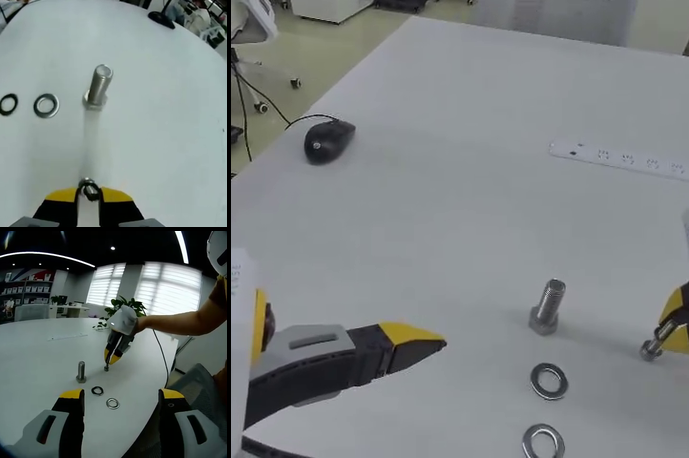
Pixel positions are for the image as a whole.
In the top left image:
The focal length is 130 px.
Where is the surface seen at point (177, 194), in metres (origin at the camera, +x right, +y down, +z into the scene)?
(0.115, 0.126, 0.171)

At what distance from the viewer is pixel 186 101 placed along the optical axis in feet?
0.801

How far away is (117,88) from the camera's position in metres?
0.201

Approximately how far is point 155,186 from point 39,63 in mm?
261

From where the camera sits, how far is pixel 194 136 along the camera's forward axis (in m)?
0.221

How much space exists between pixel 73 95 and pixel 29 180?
12.7 cm

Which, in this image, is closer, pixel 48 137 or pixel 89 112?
pixel 48 137

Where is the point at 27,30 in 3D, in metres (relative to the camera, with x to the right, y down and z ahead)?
(-0.171, -0.193, 0.204)

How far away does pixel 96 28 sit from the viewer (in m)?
0.250

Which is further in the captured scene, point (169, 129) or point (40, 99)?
point (169, 129)

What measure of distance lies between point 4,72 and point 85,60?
141 millimetres

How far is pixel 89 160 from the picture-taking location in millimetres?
151

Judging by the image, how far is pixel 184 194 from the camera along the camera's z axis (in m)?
0.176

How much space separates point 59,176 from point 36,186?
32 mm

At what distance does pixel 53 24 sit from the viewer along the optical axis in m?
0.227

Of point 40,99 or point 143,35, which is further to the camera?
point 143,35

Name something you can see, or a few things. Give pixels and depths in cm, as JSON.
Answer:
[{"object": "large bolt", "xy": [98, 87], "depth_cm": 13.8}]

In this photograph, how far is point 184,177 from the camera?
18.6 cm
